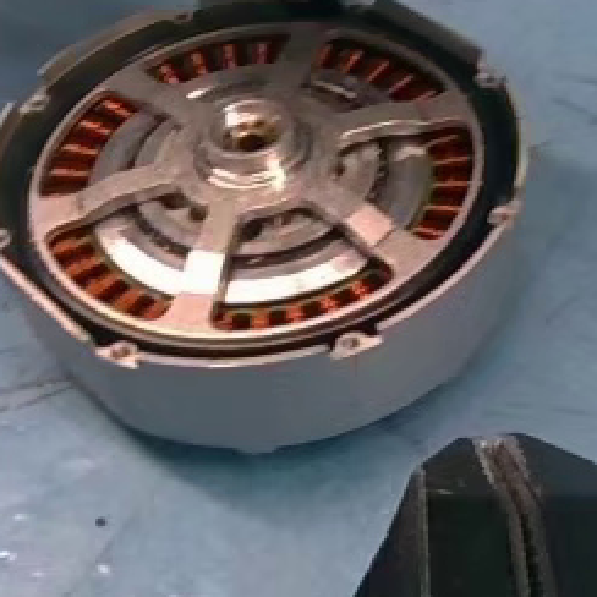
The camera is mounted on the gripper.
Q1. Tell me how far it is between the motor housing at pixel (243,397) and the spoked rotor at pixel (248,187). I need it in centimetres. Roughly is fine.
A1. ~4 cm

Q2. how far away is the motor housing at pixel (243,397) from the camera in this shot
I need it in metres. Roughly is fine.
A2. Approximately 0.15 m.

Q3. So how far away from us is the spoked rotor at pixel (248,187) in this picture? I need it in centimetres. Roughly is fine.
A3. Somewhere near 17 cm.

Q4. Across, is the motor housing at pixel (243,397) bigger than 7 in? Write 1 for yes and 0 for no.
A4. 0

